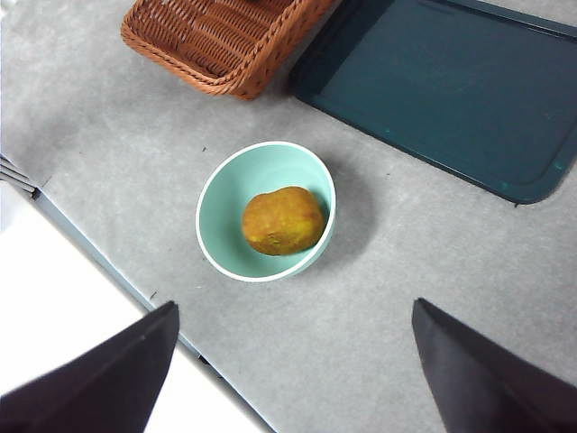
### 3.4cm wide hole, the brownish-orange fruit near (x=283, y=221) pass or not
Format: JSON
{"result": false}

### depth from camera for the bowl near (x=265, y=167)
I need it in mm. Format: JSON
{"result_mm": 360}

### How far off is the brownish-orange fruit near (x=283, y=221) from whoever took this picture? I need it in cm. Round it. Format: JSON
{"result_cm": 32}

